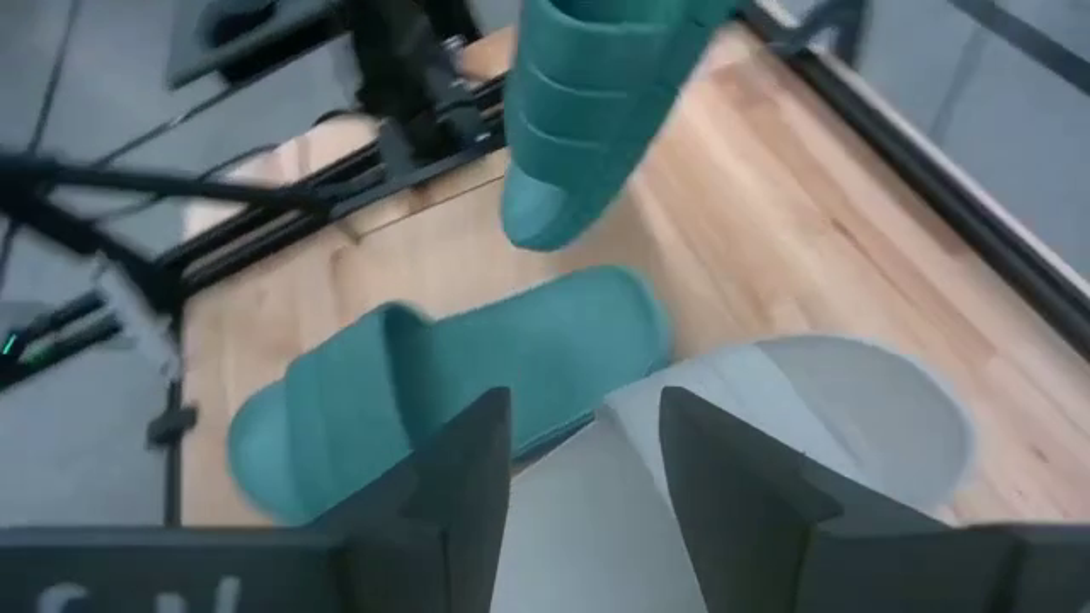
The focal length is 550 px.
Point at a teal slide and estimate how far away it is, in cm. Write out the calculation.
Location: (566, 341)
Edges: (229, 448), (667, 317)
Span in the image = sqrt((667 - 229)^2 + (448 - 317)^2) = 457 px
Real span: about 26.0 cm
Depth = focal length * real span / span in the image = 550 * 26.0 / 457 = 31.3 cm
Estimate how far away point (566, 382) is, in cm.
28.4
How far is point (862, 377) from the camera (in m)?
0.242
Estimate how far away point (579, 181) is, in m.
0.261
